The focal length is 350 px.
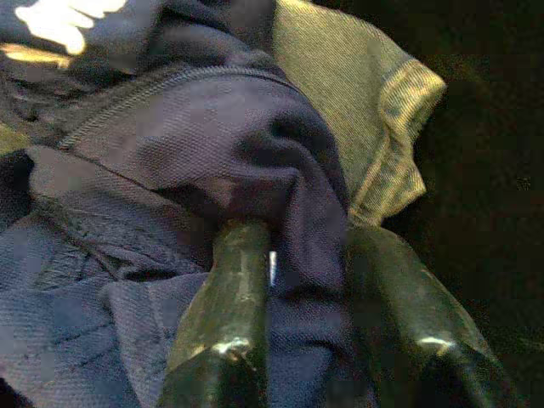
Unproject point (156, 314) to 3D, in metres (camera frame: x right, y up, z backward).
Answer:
(-0.030, -0.027, -0.083)

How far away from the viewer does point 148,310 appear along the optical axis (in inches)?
3.28

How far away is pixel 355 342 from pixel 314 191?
40 mm

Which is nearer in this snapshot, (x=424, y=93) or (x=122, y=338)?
(x=122, y=338)

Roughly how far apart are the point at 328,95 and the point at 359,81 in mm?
12

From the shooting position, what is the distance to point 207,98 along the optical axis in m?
0.09

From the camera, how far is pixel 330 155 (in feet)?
0.35

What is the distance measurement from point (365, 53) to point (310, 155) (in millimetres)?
54

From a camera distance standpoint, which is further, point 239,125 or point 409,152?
point 409,152

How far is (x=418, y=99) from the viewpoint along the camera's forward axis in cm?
11.6

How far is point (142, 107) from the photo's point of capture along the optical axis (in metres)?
0.09

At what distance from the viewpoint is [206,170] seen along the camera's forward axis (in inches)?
3.29

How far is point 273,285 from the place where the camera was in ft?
0.29

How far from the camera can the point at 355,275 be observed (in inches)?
3.31

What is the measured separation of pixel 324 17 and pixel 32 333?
13.2 centimetres

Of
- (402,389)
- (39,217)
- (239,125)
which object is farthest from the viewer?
(39,217)

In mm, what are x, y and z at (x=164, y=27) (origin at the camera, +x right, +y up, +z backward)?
(-33, 50, -97)

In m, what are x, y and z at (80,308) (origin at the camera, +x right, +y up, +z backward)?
(-0.052, -0.027, -0.088)

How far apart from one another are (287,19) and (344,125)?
4.6 centimetres

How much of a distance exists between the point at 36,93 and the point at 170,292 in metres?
0.07

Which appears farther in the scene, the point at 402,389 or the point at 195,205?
the point at 195,205

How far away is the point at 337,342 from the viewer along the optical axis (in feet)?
0.28

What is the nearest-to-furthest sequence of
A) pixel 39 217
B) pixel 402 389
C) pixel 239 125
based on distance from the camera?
pixel 402 389
pixel 239 125
pixel 39 217
